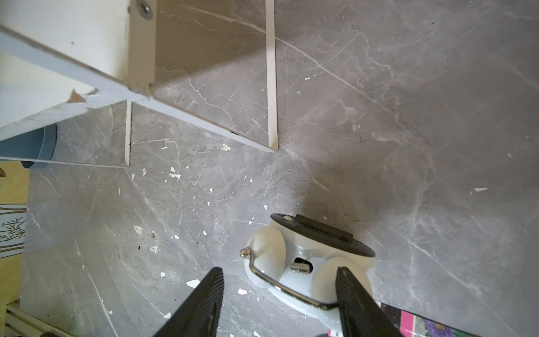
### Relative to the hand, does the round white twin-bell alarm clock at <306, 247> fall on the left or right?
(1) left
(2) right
2

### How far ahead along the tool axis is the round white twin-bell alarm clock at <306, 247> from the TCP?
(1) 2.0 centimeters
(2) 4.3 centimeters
1

